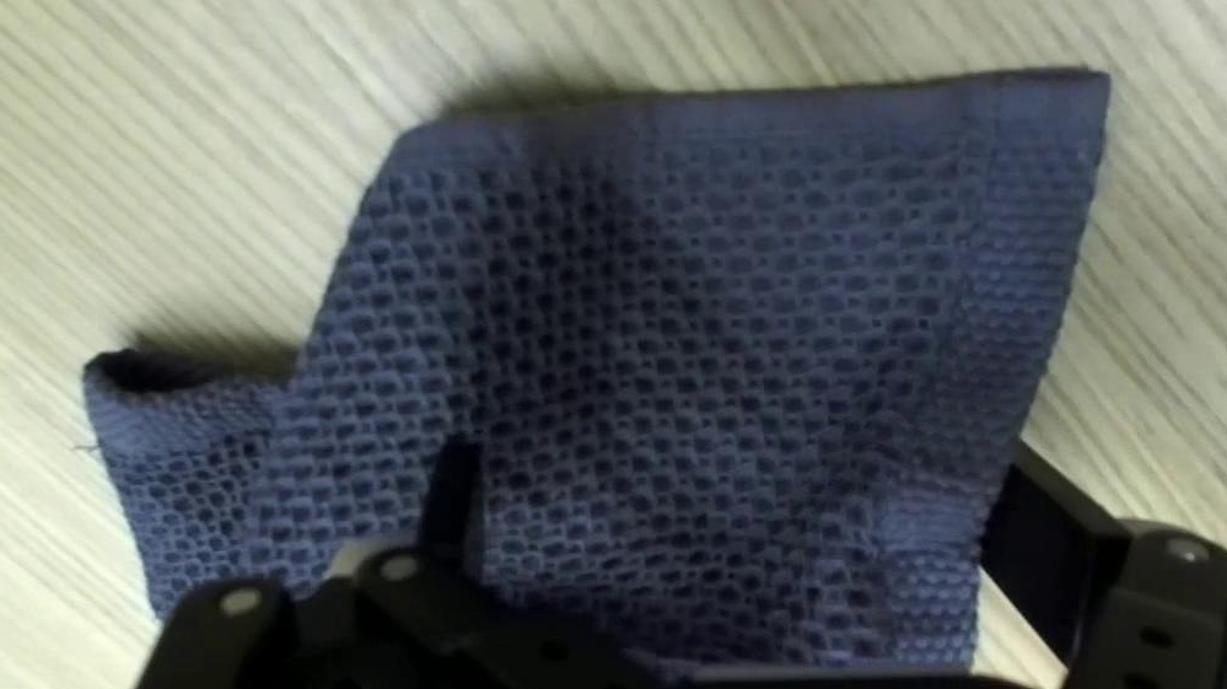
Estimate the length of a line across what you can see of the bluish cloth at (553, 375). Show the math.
True size ≈ 18.9 cm
Opposite edges: (83, 382), (1045, 369)
Apparent size = √((1045 − 83)² + (382 − 369)²) = 962 px
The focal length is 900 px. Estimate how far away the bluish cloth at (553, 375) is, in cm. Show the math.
Depth = focal length × true size ÷ apparent size = 900 × 18.9 ÷ 962 = 17.7 cm
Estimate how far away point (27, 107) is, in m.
0.182
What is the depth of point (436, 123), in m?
0.151
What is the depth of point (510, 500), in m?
0.168
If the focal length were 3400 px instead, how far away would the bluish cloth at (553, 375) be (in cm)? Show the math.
Depth = focal length × true size ÷ apparent size = 3400 × 18.9 ÷ 962 = 66.8 cm
